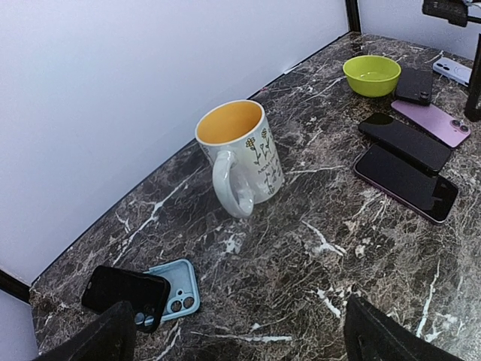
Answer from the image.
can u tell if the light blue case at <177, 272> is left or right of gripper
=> left
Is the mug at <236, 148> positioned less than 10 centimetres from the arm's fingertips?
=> No.
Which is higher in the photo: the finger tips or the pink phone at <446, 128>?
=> The pink phone at <446, 128>.
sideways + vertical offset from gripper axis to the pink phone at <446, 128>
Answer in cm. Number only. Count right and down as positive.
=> (33.8, -3.9)
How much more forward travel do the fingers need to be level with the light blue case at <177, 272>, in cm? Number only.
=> 18.1
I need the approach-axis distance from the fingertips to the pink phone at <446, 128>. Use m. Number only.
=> 0.258
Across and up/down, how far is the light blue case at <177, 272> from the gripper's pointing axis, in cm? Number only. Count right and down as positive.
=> (-7.8, 15.3)
